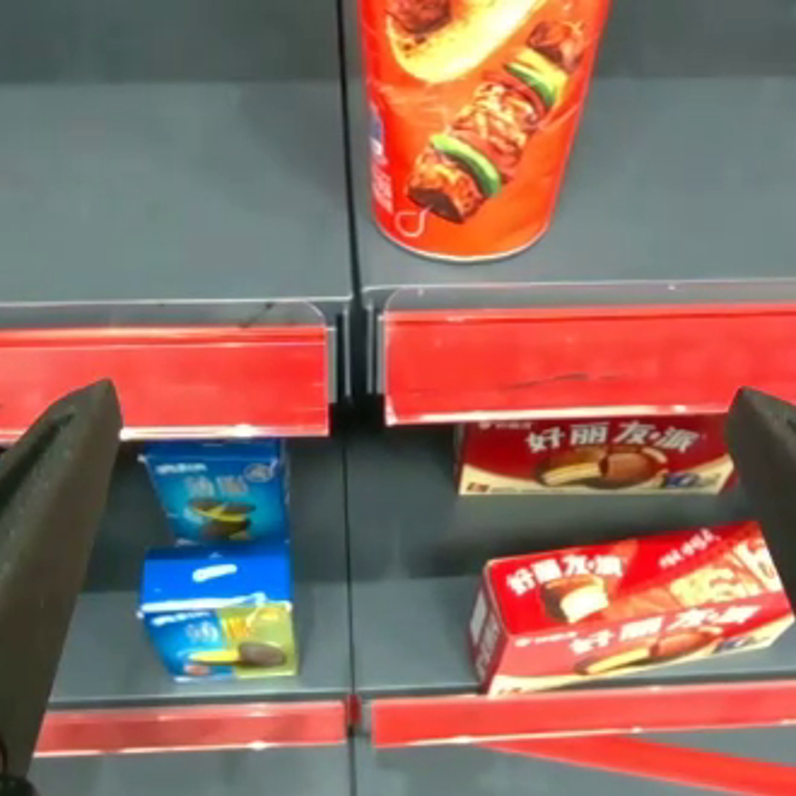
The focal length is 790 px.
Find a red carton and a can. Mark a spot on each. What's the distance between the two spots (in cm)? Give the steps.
Red carton: pixel (625, 606), depth: about 51.5 cm
Can: pixel (481, 63), depth: about 22.0 cm
Difference in the image plane: about 25.5 cm
Depth difference = 51.5 - 22.0 = 29.5 cm
Straight-line distance = sqrt(difference in the image plane^2 + depth difference^2) = sqrt(25.5^2 + 29.5^2) = 39.0 cm
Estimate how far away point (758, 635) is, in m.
0.571
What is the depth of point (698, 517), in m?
0.658
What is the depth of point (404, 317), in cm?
26.0
